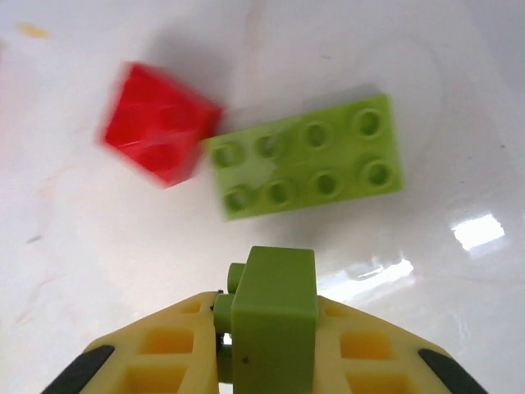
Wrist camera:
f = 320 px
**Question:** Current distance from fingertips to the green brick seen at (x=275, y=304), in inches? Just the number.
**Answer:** 1.1

